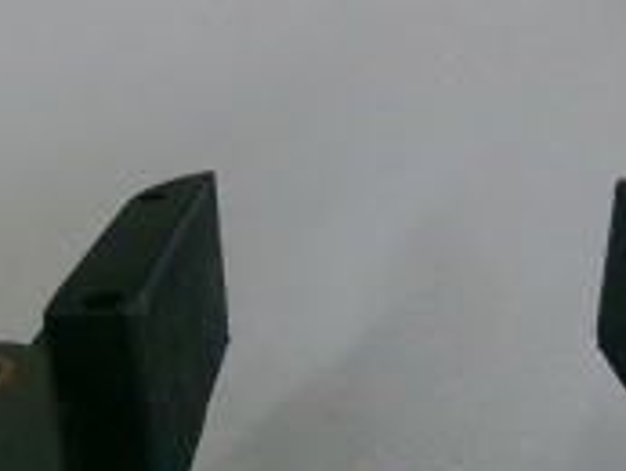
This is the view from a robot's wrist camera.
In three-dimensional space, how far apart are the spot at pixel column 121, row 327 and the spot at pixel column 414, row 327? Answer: 83 mm
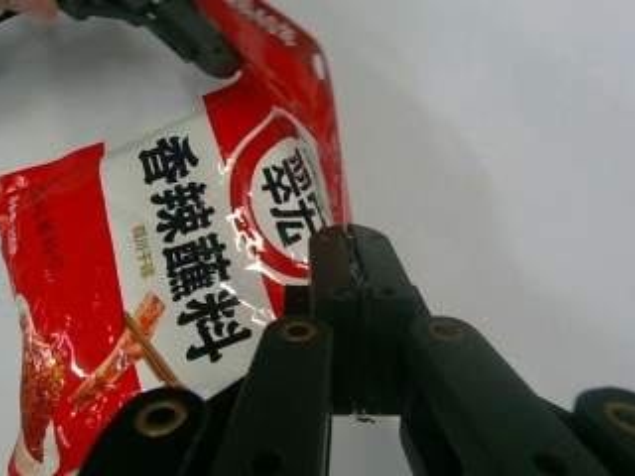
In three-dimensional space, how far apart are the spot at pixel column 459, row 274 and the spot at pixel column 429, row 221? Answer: 25 mm
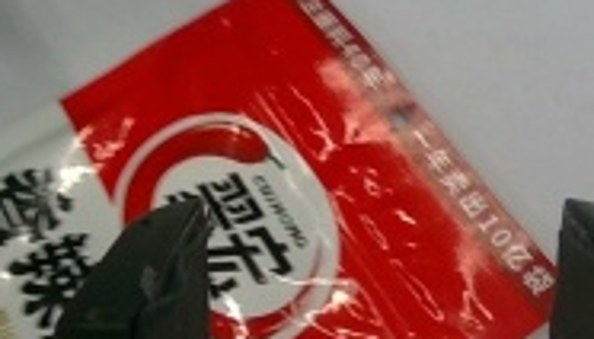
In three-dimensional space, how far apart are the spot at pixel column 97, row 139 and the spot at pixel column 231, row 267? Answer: 70 mm
